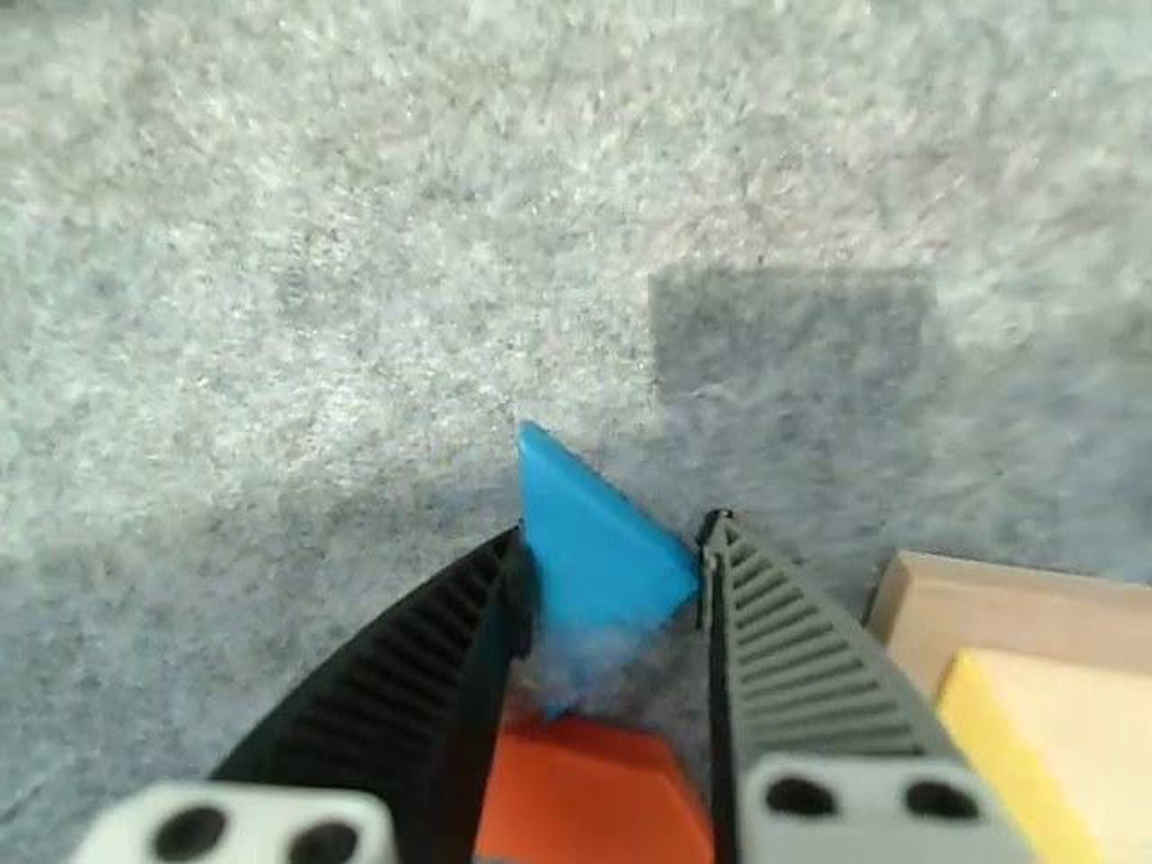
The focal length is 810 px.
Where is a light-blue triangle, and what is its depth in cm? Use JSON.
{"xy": [614, 571], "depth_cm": 11.6}
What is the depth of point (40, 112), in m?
0.10
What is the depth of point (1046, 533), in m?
0.12
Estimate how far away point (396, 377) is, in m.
0.11
